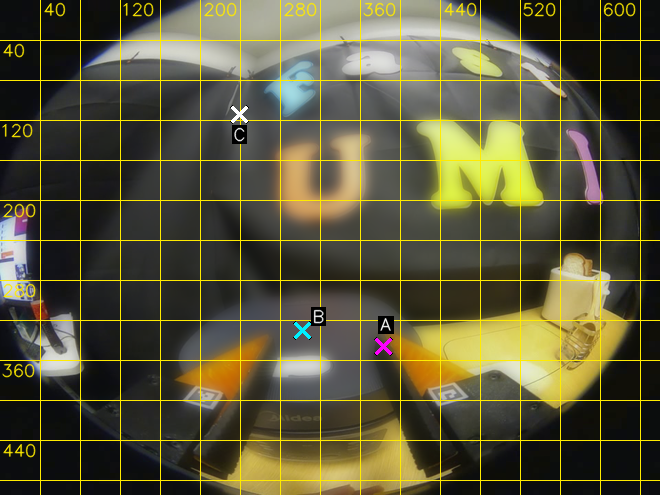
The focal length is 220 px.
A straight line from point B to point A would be 8.7 cm long.
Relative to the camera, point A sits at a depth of 12.8 cm.
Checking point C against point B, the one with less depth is point B.
